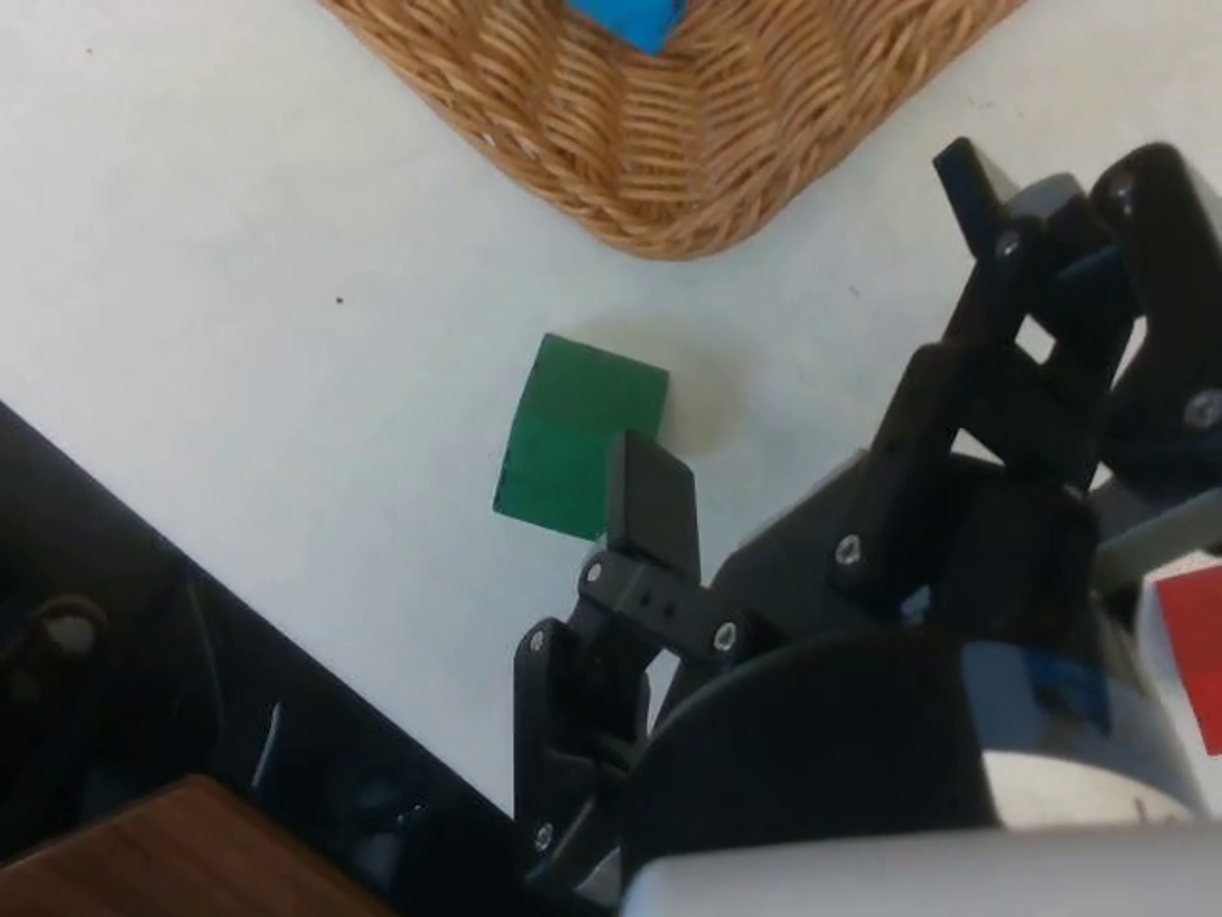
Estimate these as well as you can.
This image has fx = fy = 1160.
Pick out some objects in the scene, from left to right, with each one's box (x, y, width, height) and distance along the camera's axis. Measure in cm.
- wicker basket: [323, 0, 699, 260]; 33.9 cm
- green block: [493, 334, 175, 207]; 40.5 cm

